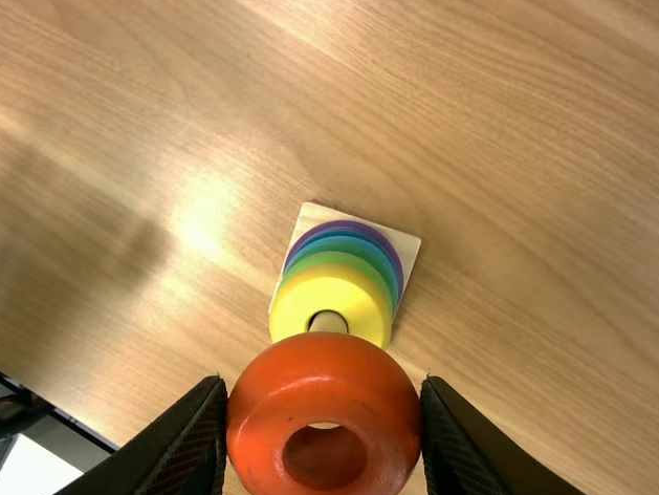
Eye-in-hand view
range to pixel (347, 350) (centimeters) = 8.7
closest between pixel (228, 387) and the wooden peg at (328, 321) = wooden peg at (328, 321)
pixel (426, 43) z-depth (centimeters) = 27.4
